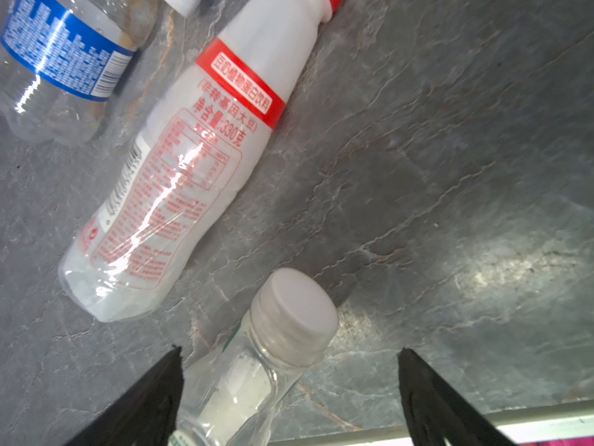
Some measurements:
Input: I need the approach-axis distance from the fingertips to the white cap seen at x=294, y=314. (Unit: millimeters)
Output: About 16 millimeters along the axis.
